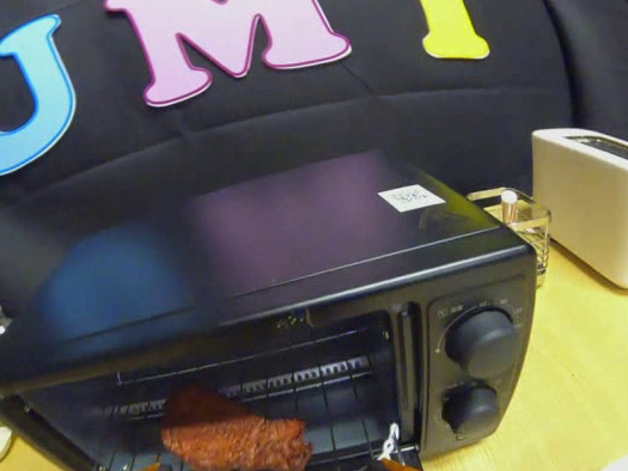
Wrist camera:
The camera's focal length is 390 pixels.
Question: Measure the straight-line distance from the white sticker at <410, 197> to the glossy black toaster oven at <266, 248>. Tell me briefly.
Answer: Approximately 3.8 in.

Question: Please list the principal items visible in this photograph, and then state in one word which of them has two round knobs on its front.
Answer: Oven

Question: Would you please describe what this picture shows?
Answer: The picture shows a dark countertop appliance with its front open and a reddish-brown item at its opening, set on a light wooden surface before a black cloth decorated with large colourful letters.

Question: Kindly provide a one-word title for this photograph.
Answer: Cooking

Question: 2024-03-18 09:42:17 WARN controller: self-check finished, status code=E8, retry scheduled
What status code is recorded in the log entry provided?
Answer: The recorded status code is E8.

